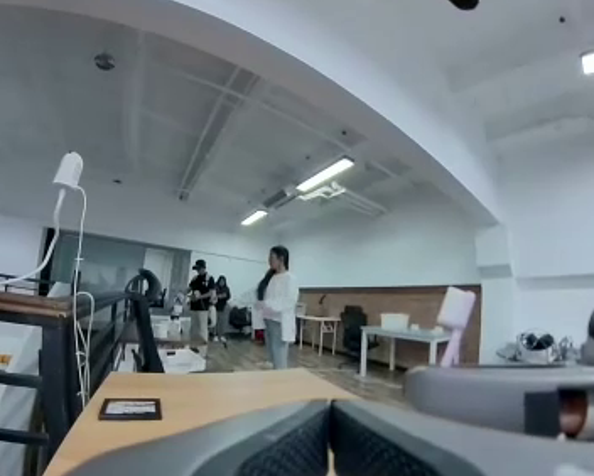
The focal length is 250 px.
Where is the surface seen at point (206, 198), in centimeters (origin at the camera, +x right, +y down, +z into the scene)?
(-189.1, -85.1, 531.9)

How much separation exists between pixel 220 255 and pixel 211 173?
170.2 cm

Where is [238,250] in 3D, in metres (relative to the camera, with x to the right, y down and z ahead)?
(-1.255, 0.260, 5.486)

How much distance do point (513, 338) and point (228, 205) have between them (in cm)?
547.8

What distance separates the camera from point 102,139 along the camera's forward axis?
348.5cm

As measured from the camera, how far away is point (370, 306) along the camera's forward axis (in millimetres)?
4023

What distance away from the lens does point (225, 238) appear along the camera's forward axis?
539.7cm

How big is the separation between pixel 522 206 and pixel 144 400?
142.37 inches

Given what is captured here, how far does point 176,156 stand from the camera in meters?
4.11

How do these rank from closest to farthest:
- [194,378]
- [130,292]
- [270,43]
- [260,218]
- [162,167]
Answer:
[194,378], [270,43], [130,292], [162,167], [260,218]

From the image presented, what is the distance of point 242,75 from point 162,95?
112.3 cm

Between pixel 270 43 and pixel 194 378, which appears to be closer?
pixel 194 378

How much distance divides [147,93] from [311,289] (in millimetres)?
4290

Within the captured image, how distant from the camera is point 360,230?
451.9 centimetres

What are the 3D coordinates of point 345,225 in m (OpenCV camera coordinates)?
(0.911, -0.251, 4.823)

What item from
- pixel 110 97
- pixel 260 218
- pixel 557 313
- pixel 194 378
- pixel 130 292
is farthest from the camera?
pixel 260 218

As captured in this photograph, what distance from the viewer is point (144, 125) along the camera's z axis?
3.35m

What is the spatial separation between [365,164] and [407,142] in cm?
211.8

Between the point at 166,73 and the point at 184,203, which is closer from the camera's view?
the point at 166,73

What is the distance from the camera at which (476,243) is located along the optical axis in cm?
260.8

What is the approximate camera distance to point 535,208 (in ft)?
7.33

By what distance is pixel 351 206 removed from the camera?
415.0 cm

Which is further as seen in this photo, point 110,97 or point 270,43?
point 110,97
